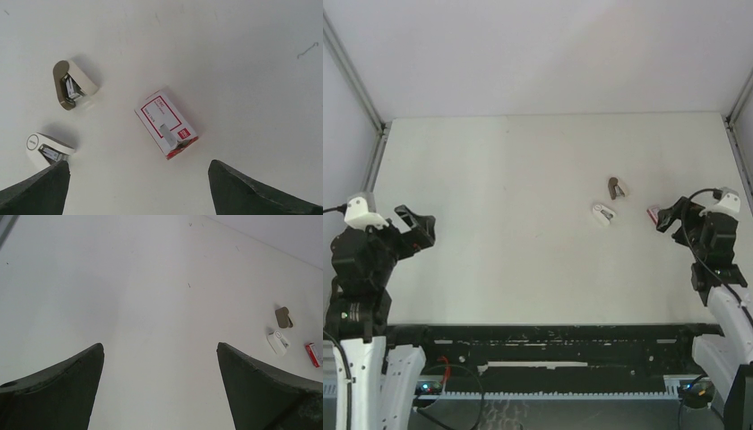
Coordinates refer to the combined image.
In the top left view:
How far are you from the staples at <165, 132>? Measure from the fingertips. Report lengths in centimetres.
10.7 cm
